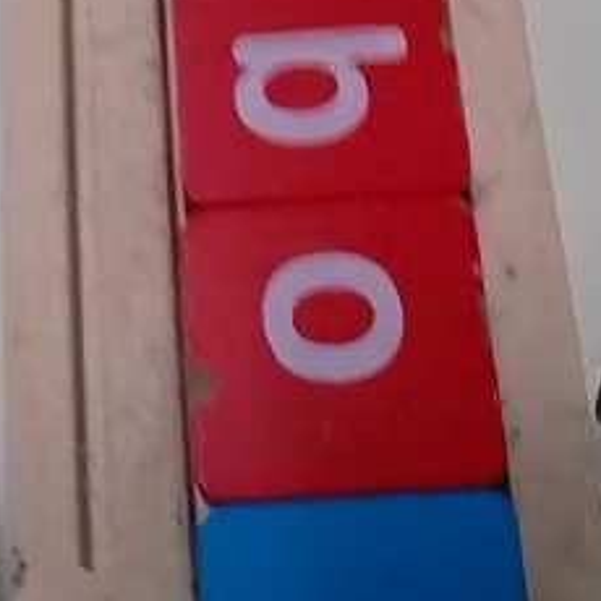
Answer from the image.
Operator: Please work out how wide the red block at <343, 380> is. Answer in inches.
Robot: 1.1 inches
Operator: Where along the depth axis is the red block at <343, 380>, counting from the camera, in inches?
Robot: 3.9 inches
